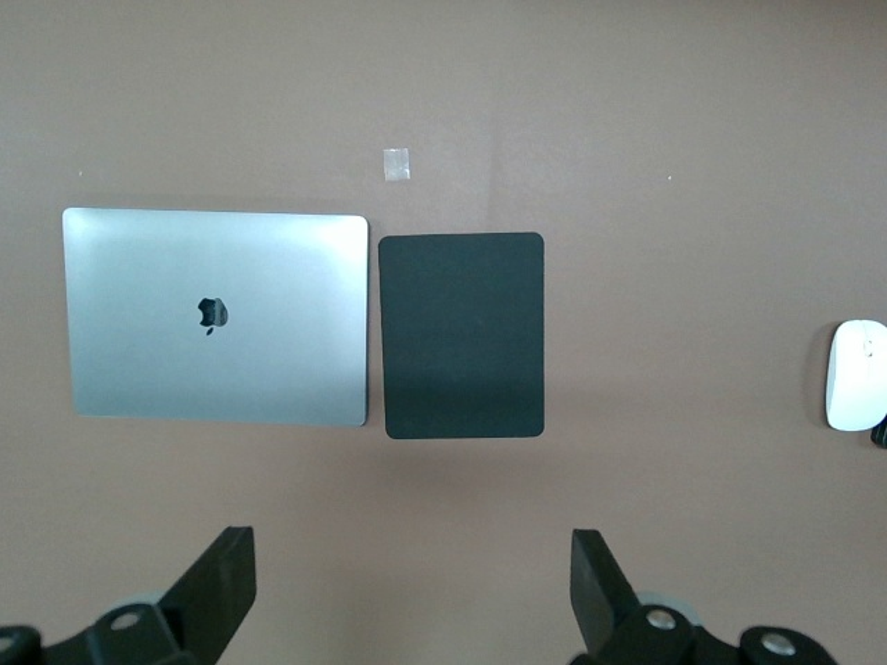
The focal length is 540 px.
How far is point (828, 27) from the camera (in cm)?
49.7
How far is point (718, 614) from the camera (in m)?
0.576
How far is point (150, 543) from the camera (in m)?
0.578
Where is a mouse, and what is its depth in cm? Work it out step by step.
Position in the image: (857, 376)
Edges: (856, 320), (856, 430)
Size in the image = 430 − 320 = 110 px
Real size ≈ 11.0 cm
Depth = focal length × real size / size in the image = 540 × 11.0 / 110 = 54.0 cm
